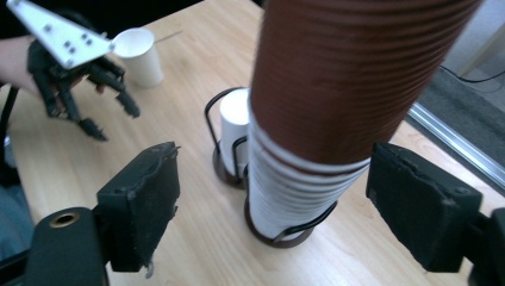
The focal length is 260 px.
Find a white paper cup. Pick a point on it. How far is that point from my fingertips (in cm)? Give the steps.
Where the fingertips would meet: pixel (272, 157), depth ≈ 11.2 cm
White paper cup: pixel (136, 50), depth ≈ 49.7 cm
Forward = object depth - fingertip depth = 49.7 - 11.2 = 38.5 cm
Right of the fingertips ≈ -23.2 cm
Down from the fingertips ≈ -18.4 cm
Total distance = sqrt(forward^2 + right^2 + down^2) = sqrt(38.5^2 + (-23.2)^2 + (-18.4)^2) = 48.6 cm
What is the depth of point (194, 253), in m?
0.364
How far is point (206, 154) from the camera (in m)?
0.444
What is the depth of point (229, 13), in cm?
64.1
